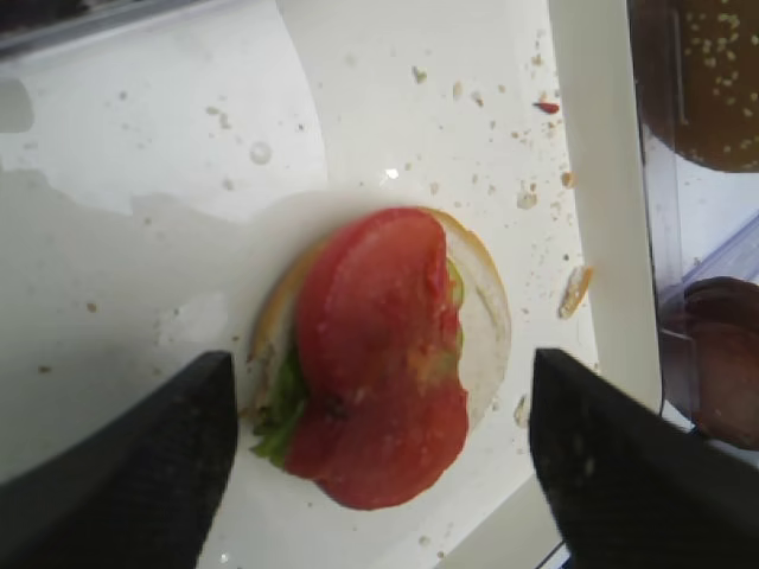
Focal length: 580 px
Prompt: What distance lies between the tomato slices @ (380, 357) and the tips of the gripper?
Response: I'd put it at 0.03 m.

